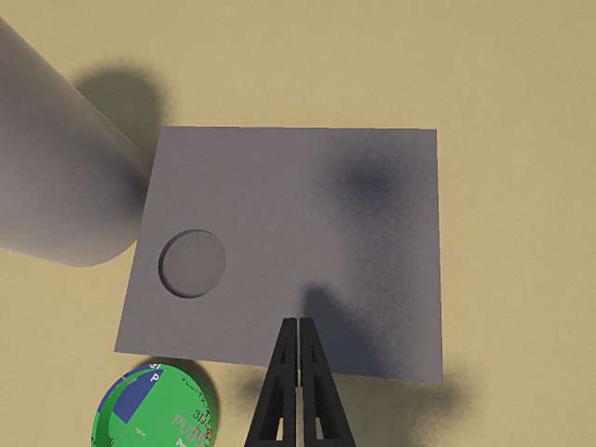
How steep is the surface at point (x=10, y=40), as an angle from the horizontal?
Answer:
Approximately 89°.
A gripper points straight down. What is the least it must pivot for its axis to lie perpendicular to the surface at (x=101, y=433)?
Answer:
Approximately 87°.
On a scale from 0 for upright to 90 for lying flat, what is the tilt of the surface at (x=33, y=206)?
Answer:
Approximately 0°.
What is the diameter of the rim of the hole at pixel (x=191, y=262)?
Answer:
Approximately 3.6 cm.
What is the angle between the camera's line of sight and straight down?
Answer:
Approximately 19°.
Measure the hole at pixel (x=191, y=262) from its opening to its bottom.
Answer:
Approximately 0.5 cm.
